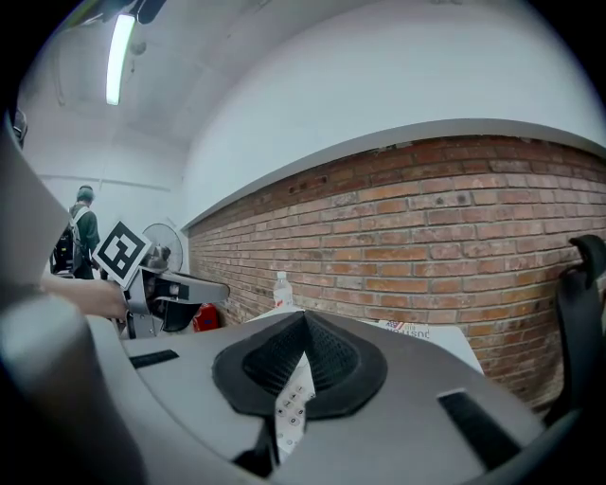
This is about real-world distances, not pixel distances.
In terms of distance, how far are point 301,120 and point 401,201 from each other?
551mm

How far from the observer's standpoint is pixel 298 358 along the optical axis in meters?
0.094

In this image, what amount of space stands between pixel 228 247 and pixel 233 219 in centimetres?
25.0

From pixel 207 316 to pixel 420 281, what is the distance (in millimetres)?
1686

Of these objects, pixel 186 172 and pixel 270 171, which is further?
pixel 186 172

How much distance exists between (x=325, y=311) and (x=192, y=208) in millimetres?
1764

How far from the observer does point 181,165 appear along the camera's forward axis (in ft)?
6.630

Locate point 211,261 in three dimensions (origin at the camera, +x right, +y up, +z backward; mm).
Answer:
(-1011, -220, -1399)

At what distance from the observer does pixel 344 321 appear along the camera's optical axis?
0.090 meters

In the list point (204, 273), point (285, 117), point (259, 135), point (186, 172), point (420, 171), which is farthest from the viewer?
point (186, 172)

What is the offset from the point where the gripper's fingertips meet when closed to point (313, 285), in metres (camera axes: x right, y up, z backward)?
(0.054, -0.157, -0.559)

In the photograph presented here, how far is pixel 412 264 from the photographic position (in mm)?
436

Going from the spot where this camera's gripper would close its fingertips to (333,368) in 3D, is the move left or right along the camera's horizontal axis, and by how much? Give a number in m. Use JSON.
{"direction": "right", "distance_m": 0.024}

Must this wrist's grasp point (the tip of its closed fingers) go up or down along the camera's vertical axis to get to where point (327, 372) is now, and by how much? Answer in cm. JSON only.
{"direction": "down", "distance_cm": 2.9}

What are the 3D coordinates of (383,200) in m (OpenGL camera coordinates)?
(0.303, 0.159, -0.498)

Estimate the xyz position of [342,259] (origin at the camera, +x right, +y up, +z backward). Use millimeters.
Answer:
(161, -73, -589)

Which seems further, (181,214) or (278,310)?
(181,214)

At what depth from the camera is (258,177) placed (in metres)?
0.695

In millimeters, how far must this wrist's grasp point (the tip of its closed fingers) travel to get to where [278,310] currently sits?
440

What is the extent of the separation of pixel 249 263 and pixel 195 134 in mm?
2466

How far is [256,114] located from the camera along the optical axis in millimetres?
726

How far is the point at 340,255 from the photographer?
59.5 cm

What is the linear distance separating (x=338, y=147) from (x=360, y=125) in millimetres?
112

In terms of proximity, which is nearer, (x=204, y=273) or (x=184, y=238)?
(x=204, y=273)

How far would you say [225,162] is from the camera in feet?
2.998

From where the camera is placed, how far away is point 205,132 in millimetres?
1309

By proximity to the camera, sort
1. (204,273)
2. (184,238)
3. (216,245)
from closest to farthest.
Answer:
(216,245) → (204,273) → (184,238)
